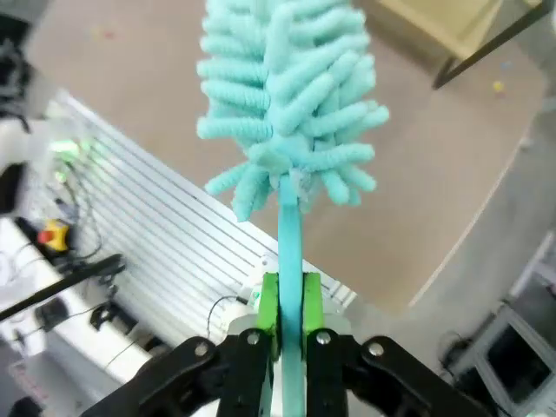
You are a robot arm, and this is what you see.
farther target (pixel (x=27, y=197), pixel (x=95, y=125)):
Pixel (x=27, y=197)
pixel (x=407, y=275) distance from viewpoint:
54.6 cm
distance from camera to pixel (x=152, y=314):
83.5 cm
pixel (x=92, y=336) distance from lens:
78.0 cm
